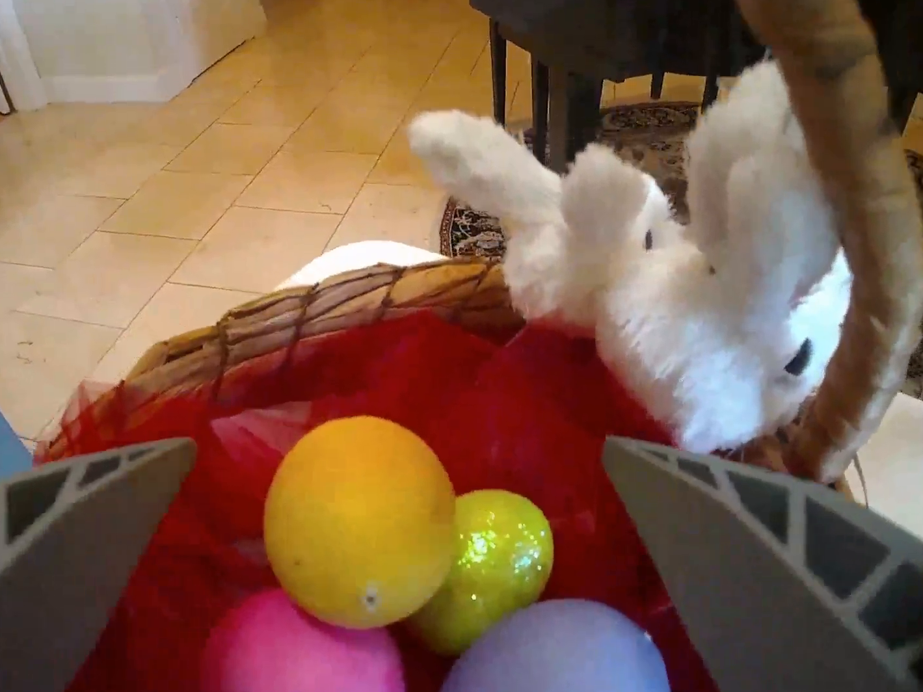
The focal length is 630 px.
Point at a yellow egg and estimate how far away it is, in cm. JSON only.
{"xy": [360, 508], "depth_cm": 11.2}
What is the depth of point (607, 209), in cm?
14.8
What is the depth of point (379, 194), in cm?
202.6
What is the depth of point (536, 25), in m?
1.20
